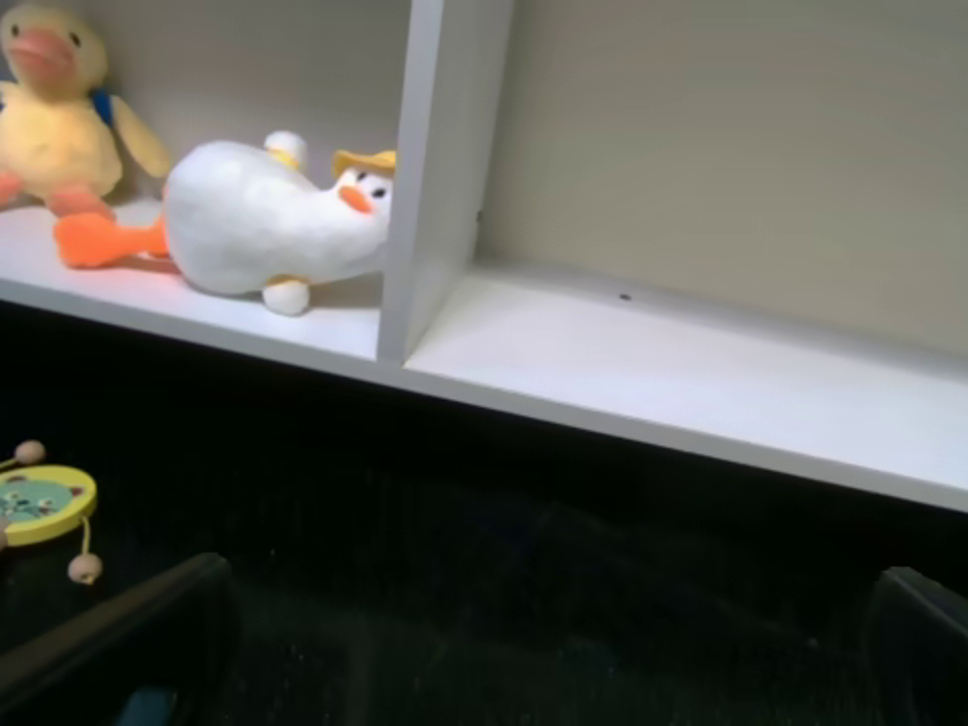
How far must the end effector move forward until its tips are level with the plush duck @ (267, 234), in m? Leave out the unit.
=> 0.237
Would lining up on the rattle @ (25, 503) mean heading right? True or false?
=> False
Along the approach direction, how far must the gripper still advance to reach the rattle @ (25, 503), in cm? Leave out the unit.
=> 14.5
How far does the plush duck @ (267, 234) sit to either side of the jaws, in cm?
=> 14.4 to the left
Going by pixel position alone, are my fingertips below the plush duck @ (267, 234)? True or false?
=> True
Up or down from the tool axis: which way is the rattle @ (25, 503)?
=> down
